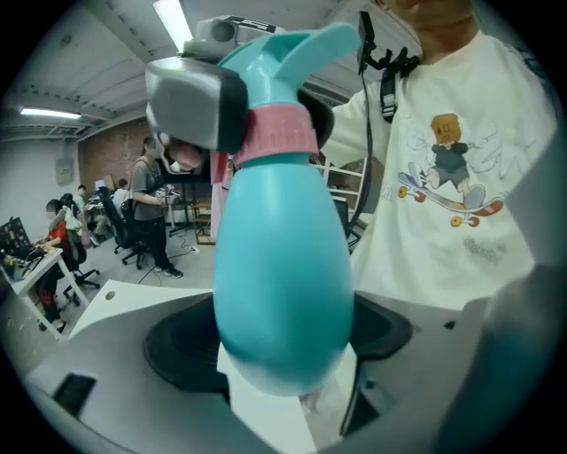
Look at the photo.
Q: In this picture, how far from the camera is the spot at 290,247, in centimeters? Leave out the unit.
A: 6.0
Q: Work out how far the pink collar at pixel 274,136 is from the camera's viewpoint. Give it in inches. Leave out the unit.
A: 2.4
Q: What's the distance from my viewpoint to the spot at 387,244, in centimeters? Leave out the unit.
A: 16.7
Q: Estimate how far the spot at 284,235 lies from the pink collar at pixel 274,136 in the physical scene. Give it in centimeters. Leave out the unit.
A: 5.0
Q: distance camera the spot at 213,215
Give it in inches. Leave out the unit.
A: 44.4
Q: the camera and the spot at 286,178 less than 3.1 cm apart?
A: Nope.
